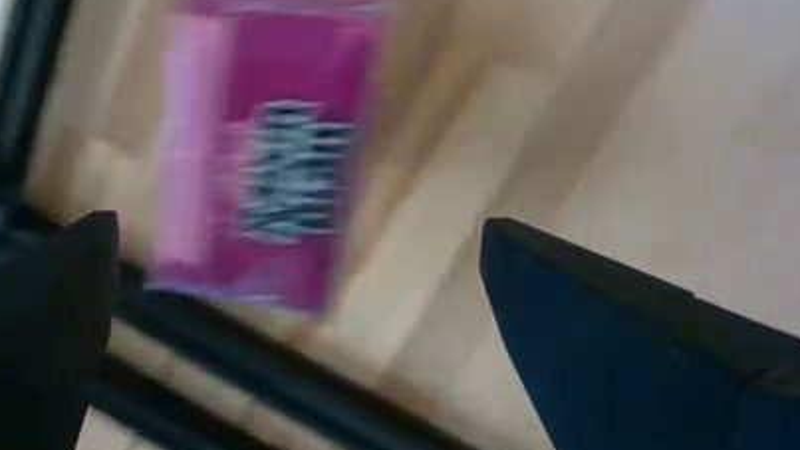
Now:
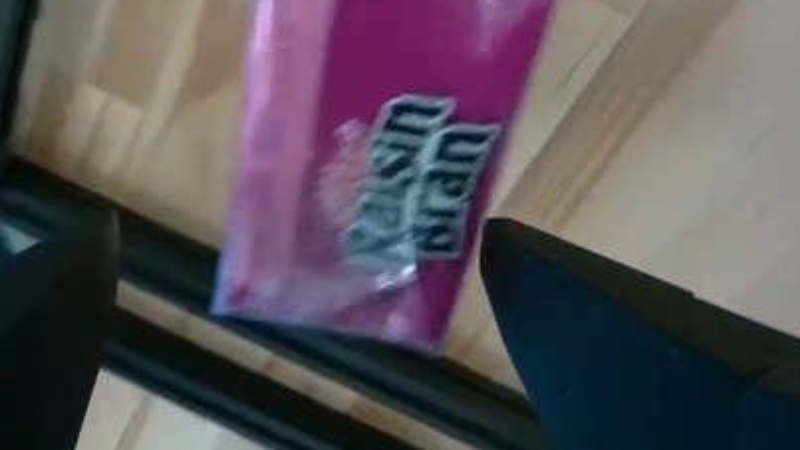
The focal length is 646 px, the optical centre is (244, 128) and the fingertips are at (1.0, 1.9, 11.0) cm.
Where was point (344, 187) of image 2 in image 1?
[239, 174]
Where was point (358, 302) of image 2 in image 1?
[255, 272]
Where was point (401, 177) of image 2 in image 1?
[281, 164]
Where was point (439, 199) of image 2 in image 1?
[313, 182]
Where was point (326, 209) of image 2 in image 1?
[226, 193]
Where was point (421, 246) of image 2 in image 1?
[301, 223]
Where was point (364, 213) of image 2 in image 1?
[254, 195]
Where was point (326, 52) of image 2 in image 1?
[227, 69]
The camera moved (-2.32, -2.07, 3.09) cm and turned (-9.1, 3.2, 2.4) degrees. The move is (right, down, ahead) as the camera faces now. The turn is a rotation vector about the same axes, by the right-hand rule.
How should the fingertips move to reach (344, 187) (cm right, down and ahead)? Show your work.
Match in image 1: (239, 174)
Lens distortion: small
Corrected for the turn = (239, 174) rotated by (9.1, -3.2, -2.4) degrees = (203, 72)
Disparity in x = 203 − 344 = -141 px
Pixels from centre = 203 − 244 = -41 px
Depth = (focal length × move right − pixels from centre × move ahead) ÷ disparity = (646 × (-2.32) − (-41) × 3.09) ÷ (-141) = (-1498.72 − (-126.69)) ÷ (-141) = -1372.03 ÷ (-141) = 9.7 cm
Right of the camera = (x − centre x) × depth ÷ focal length = (344 − 244) × 9.7 ÷ 646 = 1.5 cm
Down from the camera = (y − centre y) × depth ÷ focal length = (187 − 128) × 9.7 ÷ 646 = 0.9 cm
Offset = (right, down, depth) − fingertips = (1.5, 0.9, 9.7) − (1.0, 1.9, 11.0) = (0.5, -1.0, -1.3) cm
Is that point where the fingertips would close? maybe
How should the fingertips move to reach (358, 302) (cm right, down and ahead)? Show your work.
Match in image 1: (255, 272)
Lens distortion: small
Corrected for the turn = (255, 272) rotated by (9.1, -3.2, -2.4) degrees = (223, 167)
Disparity in x = 223 − 358 = -135 px
Pixels from centre = 223 − 244 = -21 px
Depth = (focal length × move right − pixels from centre × move ahead) ÷ disparity = (646 × (-2.32) − (-21) × 3.09) ÷ (-135) = (-1498.72 − (-64.89)) ÷ (-135) = -1433.83 ÷ (-135) = 10.6 cm
Right of the camera = (x − centre x) × depth ÷ focal length = (358 − 244) × 10.6 ÷ 646 = 1.9 cm
Down from the camera = (y − centre y) × depth ÷ focal length = (302 − 128) × 10.6 ÷ 646 = 2.9 cm
Offset = (right, down, depth) − fingertips = (1.9, 2.9, 10.6) − (1.0, 1.9, 11.0) = (0.9, 1.0, -0.4) cm
Is that point where the fingertips would close? yes
